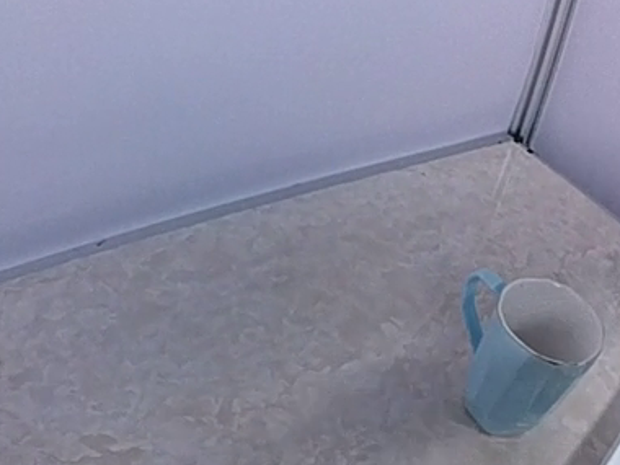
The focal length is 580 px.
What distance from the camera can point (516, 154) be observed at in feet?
2.563

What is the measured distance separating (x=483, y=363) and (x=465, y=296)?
6.0 cm

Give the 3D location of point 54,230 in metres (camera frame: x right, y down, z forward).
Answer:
(-0.251, -0.003, 0.531)

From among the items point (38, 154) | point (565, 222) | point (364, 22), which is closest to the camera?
point (38, 154)

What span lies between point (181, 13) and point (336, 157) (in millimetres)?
280

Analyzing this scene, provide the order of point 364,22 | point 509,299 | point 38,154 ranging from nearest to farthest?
point 509,299
point 38,154
point 364,22

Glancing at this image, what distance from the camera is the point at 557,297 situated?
1.329 ft

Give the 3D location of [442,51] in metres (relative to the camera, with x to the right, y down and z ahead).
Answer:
(0.166, -0.226, 0.683)

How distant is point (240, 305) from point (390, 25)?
34.9cm

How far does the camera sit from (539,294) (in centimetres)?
40.9

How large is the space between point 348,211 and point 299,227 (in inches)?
2.53

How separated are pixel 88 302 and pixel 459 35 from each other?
1.737 feet

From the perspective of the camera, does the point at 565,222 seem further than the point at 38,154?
Yes

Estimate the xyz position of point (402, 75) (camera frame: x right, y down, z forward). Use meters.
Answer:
(0.111, -0.188, 0.670)

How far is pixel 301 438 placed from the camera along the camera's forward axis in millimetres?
409

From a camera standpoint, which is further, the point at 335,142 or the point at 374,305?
the point at 335,142

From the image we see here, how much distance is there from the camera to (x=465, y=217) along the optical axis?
2.120 feet

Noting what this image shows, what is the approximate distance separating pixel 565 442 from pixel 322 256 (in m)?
0.288

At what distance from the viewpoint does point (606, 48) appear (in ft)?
2.318

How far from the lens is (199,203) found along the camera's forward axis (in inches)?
24.31

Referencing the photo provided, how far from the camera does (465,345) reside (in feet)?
1.627

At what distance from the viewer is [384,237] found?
60.3cm
